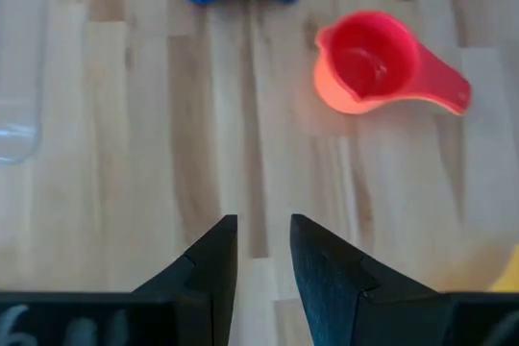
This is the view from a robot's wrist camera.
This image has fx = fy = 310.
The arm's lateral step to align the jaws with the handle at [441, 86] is 166 mm right.
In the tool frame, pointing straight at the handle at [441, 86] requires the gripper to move up.
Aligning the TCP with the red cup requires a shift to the right.
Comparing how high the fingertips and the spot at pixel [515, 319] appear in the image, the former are higher.
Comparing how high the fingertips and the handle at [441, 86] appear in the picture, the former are lower.
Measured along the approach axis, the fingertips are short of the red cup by 235 mm.
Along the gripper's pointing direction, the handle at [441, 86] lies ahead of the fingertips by 184 mm.
